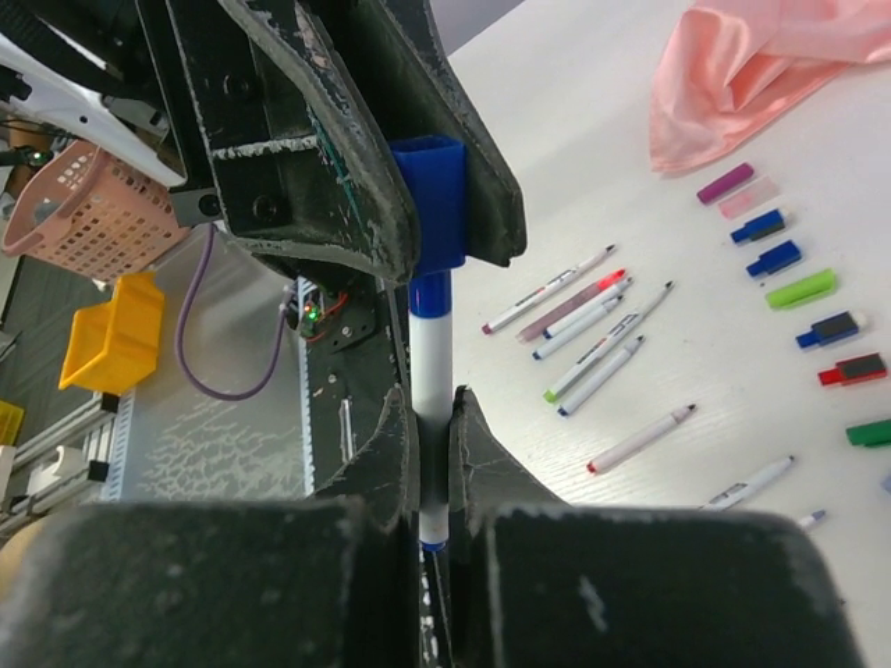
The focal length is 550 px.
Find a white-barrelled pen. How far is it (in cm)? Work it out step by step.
Location: (595, 382)
Endpoints: (559, 413), (643, 338)
Span in the image = sqrt((643 - 559)^2 + (413 - 338)^2) = 113 px
Physical span ≈ 8.7 cm
Distance = focal length * physical span / span in the image = 550 * 8.7 / 113 = 42.3 cm
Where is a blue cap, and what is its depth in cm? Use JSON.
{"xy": [777, 258], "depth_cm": 37.9}
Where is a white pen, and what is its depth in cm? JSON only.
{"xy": [738, 493], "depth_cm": 33.9}
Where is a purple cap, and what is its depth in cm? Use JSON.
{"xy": [744, 173], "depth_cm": 41.6}
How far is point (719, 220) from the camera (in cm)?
42.2
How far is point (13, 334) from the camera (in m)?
3.59
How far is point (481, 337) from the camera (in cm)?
50.4
